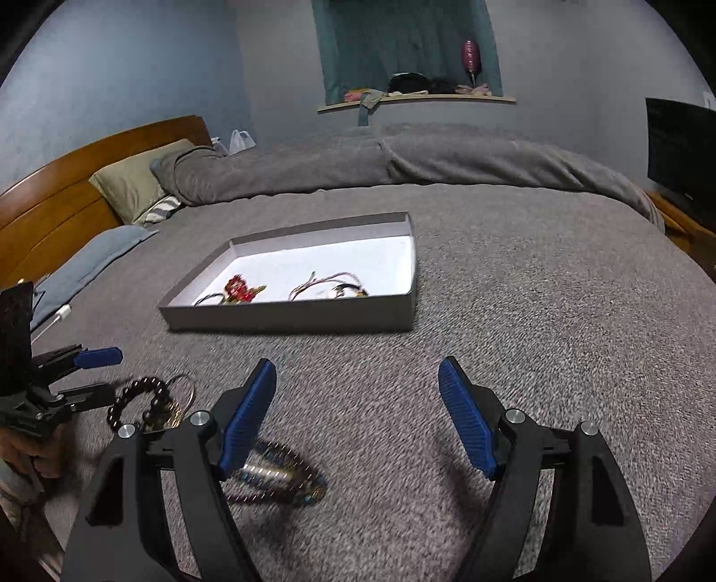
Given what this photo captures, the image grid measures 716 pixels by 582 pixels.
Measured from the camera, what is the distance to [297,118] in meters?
2.026

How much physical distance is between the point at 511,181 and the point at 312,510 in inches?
27.69

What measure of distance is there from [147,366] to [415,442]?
0.279 m

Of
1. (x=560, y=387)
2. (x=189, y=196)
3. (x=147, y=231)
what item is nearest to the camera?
(x=560, y=387)

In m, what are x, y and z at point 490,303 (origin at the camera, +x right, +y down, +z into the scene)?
(0.122, 0.009, 0.228)

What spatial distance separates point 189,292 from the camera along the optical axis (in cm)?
33.0

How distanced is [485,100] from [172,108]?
229.0cm

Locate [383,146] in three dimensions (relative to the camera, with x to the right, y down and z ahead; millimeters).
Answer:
(77, -399, 667)

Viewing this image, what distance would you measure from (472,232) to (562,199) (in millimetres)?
308

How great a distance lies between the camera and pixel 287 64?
1.713 metres

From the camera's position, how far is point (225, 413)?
7.6cm

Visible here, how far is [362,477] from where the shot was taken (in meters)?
0.126

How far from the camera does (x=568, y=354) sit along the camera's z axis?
156mm

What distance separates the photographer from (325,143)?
106.3 centimetres

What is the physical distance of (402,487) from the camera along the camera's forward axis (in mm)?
117

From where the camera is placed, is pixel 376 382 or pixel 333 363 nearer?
pixel 376 382

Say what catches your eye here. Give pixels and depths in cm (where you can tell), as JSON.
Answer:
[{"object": "rolled grey duvet", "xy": [402, 161], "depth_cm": 63.0}, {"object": "dark wooden bead bracelet", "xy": [136, 401]}, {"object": "blue-and-gold beaded bracelet", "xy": [277, 481]}, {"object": "shallow grey box", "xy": [291, 320], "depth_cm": 23.6}, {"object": "wooden headboard", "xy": [67, 179]}, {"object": "pink cord bracelet", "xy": [326, 284]}]

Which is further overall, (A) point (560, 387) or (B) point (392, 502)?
(A) point (560, 387)
